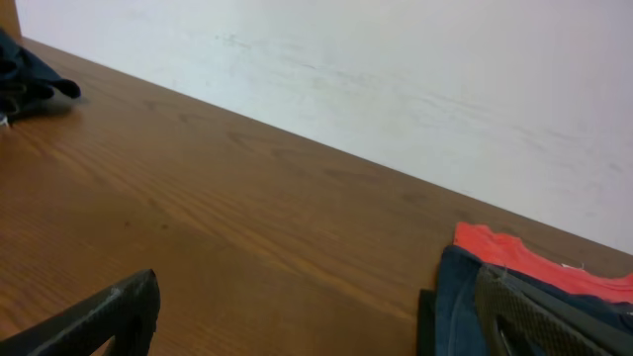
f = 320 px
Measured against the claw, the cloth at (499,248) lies right.
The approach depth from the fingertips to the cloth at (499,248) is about 271 mm.
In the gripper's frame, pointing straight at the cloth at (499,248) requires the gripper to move down.
